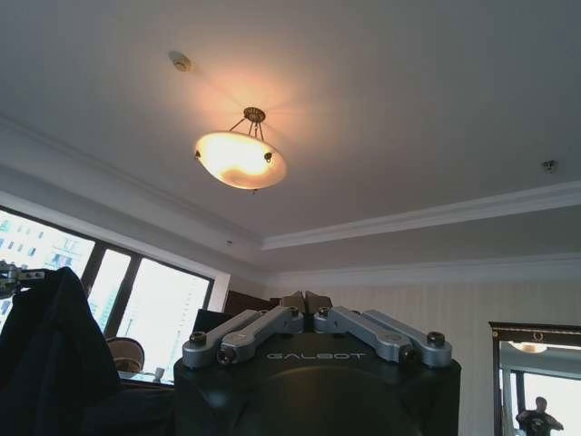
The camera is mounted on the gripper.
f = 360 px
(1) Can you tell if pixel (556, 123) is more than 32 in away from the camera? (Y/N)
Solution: Y
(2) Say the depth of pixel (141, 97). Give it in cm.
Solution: 228.8 cm
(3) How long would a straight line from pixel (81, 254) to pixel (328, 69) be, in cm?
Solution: 409.8 cm
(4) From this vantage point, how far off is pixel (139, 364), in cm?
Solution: 394.4 cm
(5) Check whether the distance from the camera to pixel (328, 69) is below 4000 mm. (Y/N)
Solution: Y
